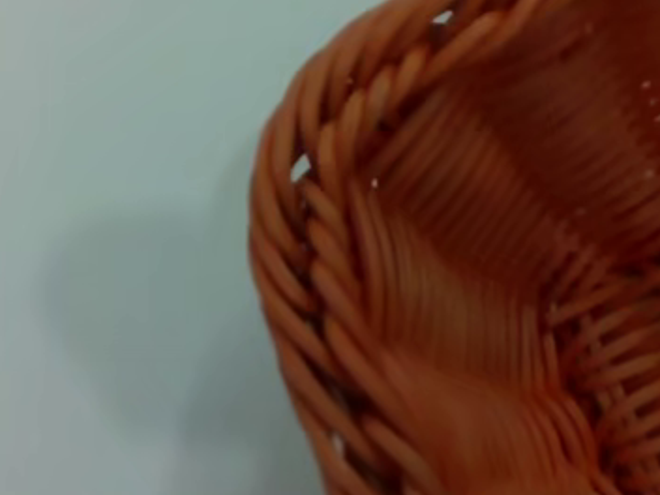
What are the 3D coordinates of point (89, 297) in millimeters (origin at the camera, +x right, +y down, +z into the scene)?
(-63, 13, 296)

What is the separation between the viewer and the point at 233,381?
28.3cm

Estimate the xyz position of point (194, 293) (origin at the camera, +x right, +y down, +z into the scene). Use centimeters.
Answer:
(-3.5, 1.2, 29.0)

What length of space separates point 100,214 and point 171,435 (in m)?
0.06

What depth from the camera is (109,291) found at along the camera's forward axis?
0.29m

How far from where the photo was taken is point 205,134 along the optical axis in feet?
0.97

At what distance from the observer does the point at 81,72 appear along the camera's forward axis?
0.31 meters

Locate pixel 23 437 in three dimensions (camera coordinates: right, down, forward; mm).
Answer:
(-79, 49, 293)

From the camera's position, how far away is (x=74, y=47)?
309 millimetres

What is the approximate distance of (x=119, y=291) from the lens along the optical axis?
11.59 inches

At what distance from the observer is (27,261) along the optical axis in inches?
11.89

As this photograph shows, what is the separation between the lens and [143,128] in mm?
301

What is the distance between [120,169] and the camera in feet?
0.98
